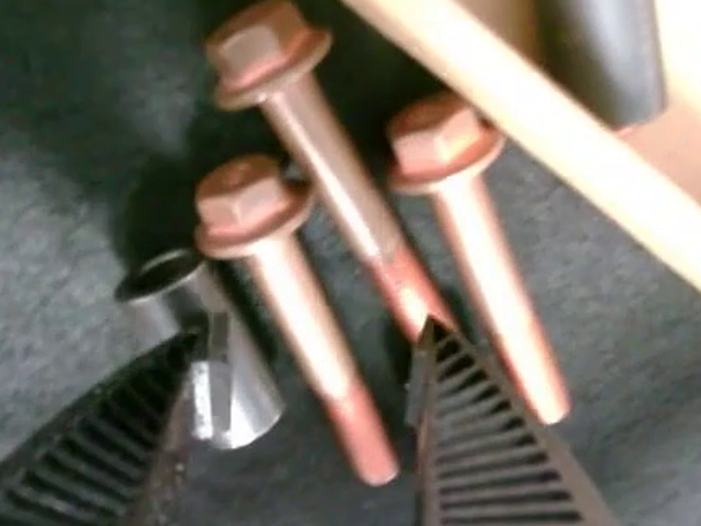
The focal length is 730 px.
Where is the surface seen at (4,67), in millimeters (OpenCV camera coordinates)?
(-55, -31, 111)

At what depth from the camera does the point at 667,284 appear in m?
0.14

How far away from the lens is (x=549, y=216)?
0.445 feet

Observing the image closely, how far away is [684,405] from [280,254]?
0.09 m

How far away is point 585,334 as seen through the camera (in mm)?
144

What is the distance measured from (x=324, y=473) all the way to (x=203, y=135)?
74 millimetres

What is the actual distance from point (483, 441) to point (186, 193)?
2.50 inches

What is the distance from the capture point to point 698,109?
13.0 cm

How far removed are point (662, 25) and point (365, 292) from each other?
0.218 ft

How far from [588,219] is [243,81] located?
2.71 inches

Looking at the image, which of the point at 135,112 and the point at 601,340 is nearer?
the point at 135,112

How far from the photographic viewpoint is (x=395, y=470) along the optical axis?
15.1 cm

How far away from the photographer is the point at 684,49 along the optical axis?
0.12 meters

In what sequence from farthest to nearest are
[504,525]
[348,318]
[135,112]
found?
[348,318]
[135,112]
[504,525]

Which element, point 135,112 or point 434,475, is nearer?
point 434,475

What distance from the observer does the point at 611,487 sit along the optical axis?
0.524 ft

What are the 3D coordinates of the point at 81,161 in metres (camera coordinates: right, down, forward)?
(-0.045, -0.017, 0.119)

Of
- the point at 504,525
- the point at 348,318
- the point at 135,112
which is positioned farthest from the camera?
the point at 348,318

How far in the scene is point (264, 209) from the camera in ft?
0.38

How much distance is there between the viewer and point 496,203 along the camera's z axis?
13.2cm

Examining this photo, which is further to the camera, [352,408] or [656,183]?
[352,408]

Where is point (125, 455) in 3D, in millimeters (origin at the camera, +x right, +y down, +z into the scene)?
(-30, 25, 94)
